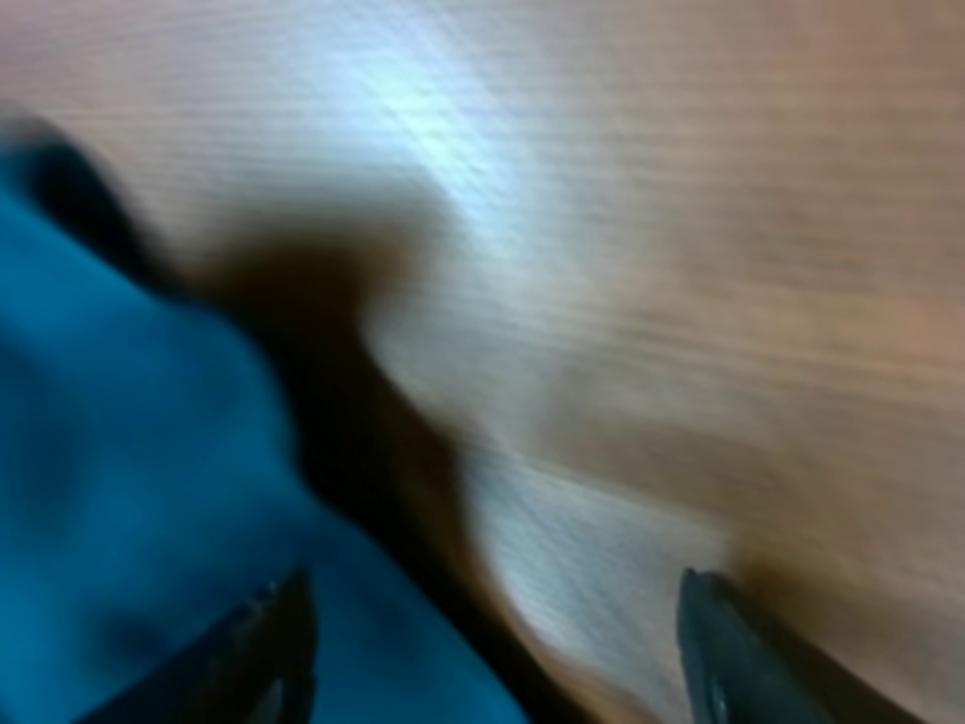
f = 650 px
(1) does the deep-blue garment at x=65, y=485 fall within 81 mm of gripper tips
Solution: No.
